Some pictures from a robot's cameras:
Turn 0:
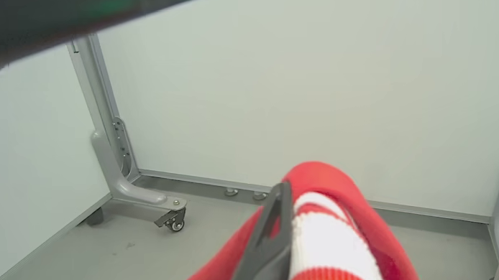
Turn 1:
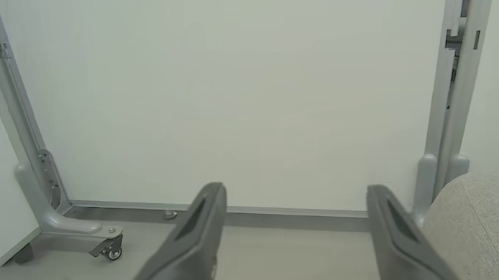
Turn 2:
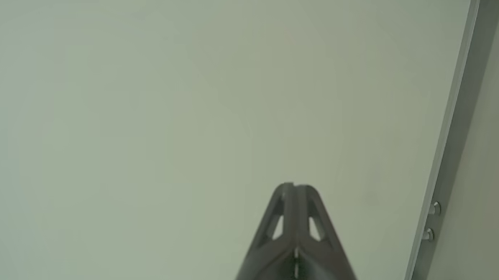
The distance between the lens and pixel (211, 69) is 69.6cm.
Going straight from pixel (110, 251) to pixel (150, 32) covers 53.0cm.
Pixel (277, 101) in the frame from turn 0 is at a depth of 76.3cm.
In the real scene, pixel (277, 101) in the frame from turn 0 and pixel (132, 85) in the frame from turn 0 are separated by 36.8cm, point to point.
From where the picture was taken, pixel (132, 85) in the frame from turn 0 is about 89.3cm away.
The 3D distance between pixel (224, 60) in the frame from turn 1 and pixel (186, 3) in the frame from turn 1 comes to 12.7cm.
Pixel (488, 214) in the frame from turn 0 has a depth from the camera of 68.1cm.
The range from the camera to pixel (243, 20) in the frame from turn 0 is 71.7cm.
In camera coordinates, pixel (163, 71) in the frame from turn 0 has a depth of 84.2cm.
